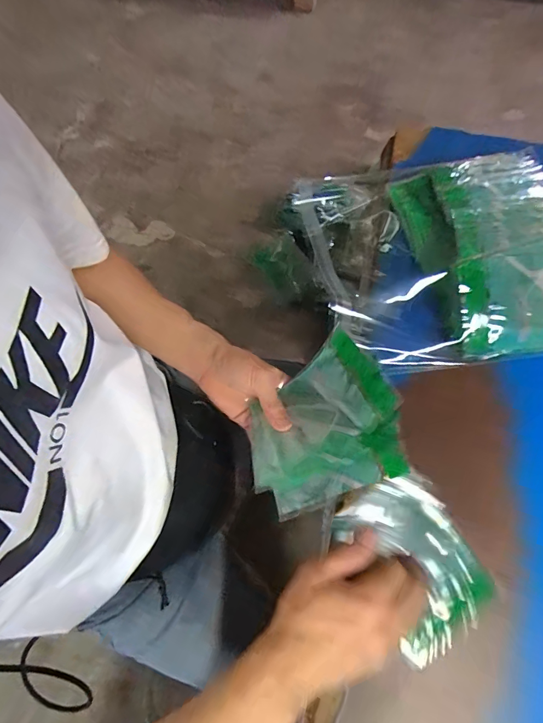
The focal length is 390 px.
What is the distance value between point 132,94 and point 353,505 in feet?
6.57

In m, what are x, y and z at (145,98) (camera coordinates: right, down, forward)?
(-0.553, -1.155, 1.720)

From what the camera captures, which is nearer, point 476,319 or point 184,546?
point 476,319

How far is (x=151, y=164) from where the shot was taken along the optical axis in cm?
164.1

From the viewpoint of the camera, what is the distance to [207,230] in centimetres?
146.3

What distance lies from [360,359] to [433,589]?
8.95 inches

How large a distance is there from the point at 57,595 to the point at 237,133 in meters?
1.72

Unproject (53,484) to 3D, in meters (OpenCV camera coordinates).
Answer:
(-0.169, 0.096, 0.304)

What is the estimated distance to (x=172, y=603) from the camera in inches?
20.92

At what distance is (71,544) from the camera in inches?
13.73

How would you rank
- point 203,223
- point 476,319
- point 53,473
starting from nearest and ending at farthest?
point 53,473, point 476,319, point 203,223

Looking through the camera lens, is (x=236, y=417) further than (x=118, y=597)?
No

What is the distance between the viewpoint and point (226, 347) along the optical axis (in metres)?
0.44

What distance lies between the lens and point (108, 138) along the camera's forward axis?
5.492ft

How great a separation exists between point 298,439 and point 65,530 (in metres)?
0.22

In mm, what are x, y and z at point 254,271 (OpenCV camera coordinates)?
(-57, -307, 1340)

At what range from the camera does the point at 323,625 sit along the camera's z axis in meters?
0.30

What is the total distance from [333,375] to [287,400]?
6.1 cm

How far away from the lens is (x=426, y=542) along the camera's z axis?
38.3 cm

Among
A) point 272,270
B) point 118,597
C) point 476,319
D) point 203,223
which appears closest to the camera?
point 476,319

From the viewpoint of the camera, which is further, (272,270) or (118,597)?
(272,270)

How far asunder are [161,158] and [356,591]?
175.7cm

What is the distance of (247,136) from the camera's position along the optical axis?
1.62 metres
